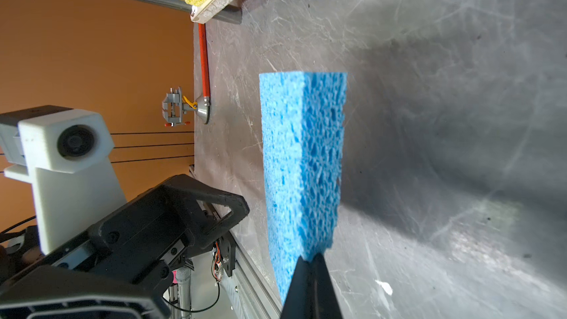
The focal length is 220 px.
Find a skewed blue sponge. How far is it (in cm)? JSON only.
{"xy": [302, 97], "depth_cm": 8.0}
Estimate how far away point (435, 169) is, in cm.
13.1
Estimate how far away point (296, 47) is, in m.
0.236
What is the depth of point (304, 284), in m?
0.076
